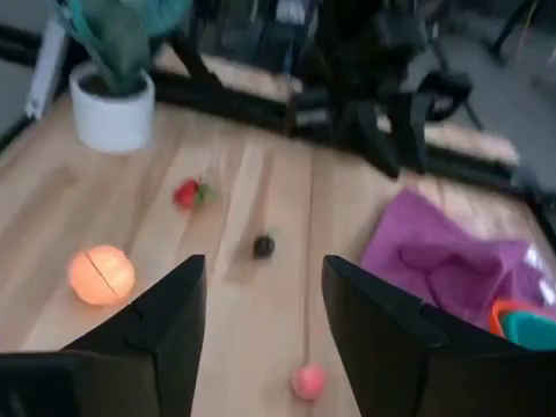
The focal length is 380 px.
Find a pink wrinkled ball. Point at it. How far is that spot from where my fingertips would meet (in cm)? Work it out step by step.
Where the fingertips would meet: pixel (274, 271), depth ≈ 10.9 cm
Pink wrinkled ball: pixel (307, 382), depth ≈ 31.2 cm
Ahead = object depth − fingertip depth = 31.2 − 10.9 = 20.3 cm
Right of the fingertips ≈ 4.7 cm
Down from the fingertips ≈ 12.7 cm
Straight-line distance = √(ahead² + right² + down²) = √(20.3² + 4.7² + 12.7²) = 24.4 cm
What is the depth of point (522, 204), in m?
0.593
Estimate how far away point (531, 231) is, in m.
0.548
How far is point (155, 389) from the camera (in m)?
0.061
